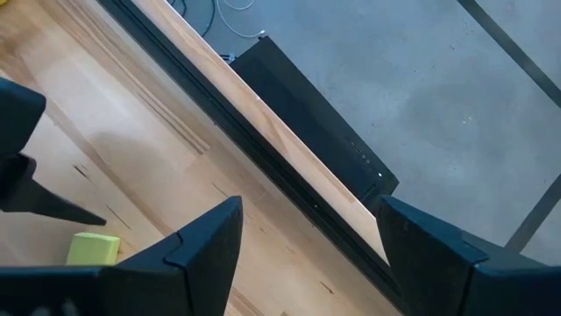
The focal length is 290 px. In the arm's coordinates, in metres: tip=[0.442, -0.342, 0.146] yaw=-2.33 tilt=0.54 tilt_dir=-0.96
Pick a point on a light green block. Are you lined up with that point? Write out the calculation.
Light green block: at (94, 247)
Spot straight below the gripper: (279, 206)
Error right in the image ~ -0.143 m
Error up in the image ~ -0.031 m
Image right, in the arm's axes = (cos(yaw), sin(yaw)) = (cos(-2.33), sin(-2.33)) = (-0.688, -0.725)
Image up, in the arm's axes = (-sin(yaw), cos(yaw)) = (0.725, -0.688)
Move = error right * image right + error up * image up = -0.143 * (-0.688, -0.725) + (-0.031) * (0.725, -0.688) = (0.076, 0.125) m
Goal = tip + move = (0.442, -0.342) + (0.076, 0.125) = (0.518, -0.217) m
Distance to move = sqrt(0.076**2 + 0.125**2) = 0.146 m
Lined up (within 0.02 m)? 0.146 >= 0.02, so no
